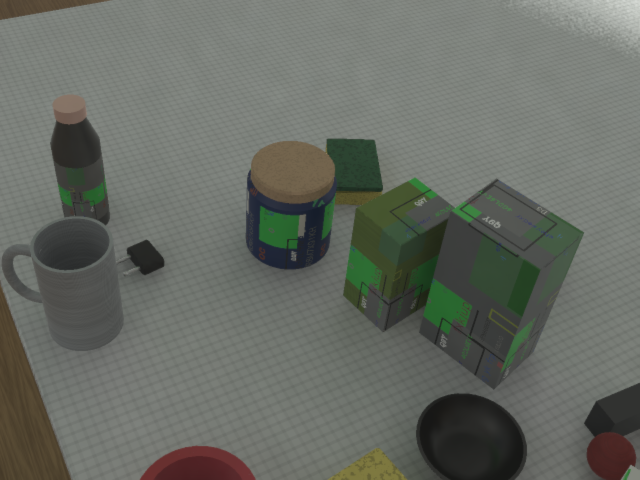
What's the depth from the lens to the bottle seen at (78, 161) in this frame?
roughly 31.2 inches

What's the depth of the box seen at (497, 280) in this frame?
roughly 26.9 inches

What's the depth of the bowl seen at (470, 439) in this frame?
roughly 28.0 inches

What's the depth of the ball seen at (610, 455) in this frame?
roughly 26.6 inches

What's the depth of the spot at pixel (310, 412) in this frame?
roughly 28.5 inches

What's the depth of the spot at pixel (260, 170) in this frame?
roughly 31.0 inches

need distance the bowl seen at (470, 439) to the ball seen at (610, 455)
roughly 4.5 inches

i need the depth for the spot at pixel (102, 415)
roughly 27.7 inches

